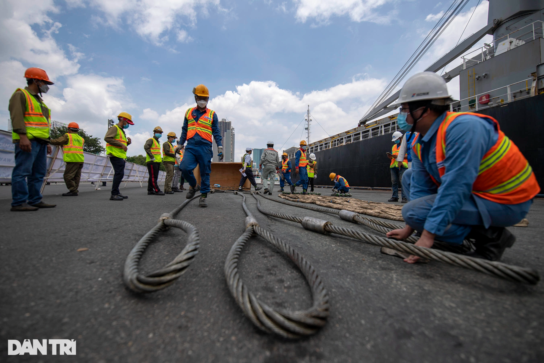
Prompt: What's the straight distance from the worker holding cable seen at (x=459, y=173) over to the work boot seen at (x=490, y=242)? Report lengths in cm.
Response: 45.1 centimetres.

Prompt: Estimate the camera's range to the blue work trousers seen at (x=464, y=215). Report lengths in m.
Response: 1.375 metres.

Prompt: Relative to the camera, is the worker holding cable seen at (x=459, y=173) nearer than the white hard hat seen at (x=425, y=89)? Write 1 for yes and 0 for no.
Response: 1

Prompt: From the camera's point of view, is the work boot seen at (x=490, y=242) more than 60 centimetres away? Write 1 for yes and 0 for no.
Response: 1

